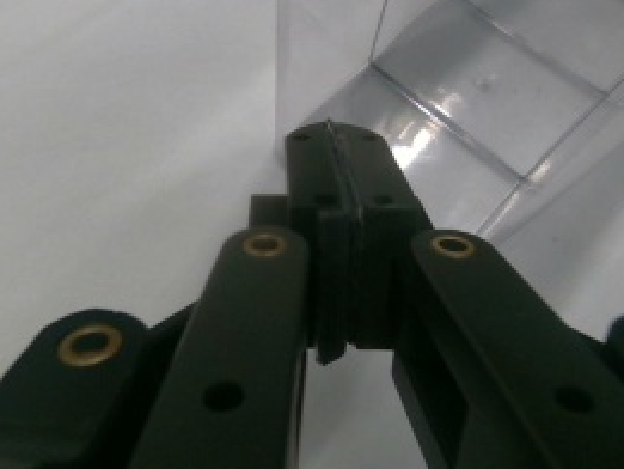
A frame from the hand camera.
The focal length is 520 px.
The camera sees the point at (613, 44) at a depth of 6.3 inches.
Checking the point at (166, 77) against the point at (359, 137), the farther from the camera turns out to be the point at (166, 77).
Measured from the camera, the point at (17, 108) is 5.4 inches away.
Measured from the camera, the point at (60, 180) is 5.1 inches away.
The camera sees the point at (343, 367) at a depth of 4.7 inches.
As the crow flies, the point at (613, 44) to the point at (17, 108) is 6.9 inches.
The point at (80, 247) sits 4.9 inches from the camera.
Measured point to point, the point at (359, 137) and the point at (60, 180) are 3.0 inches apart.
